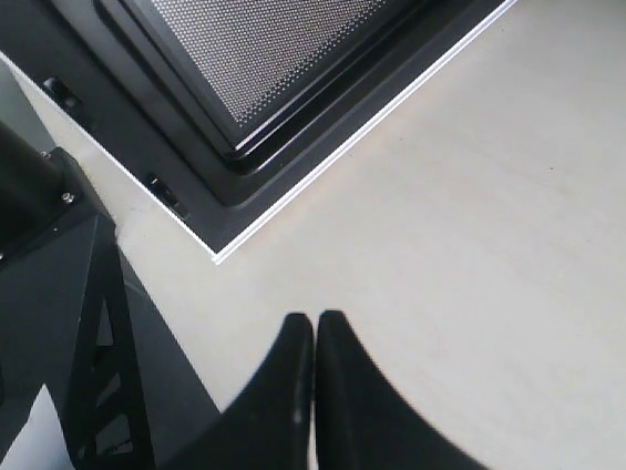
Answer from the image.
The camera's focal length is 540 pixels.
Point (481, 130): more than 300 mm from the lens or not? Yes
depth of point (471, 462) 68 mm
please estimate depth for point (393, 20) 385 mm
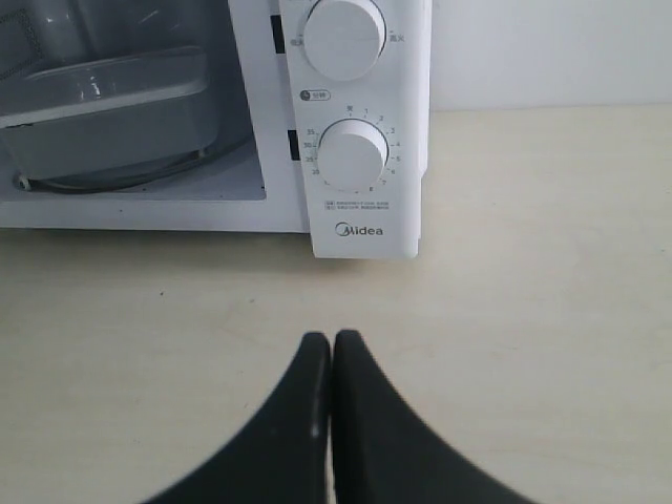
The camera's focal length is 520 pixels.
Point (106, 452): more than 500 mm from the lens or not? No
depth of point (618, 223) 432 mm
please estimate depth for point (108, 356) 364 mm
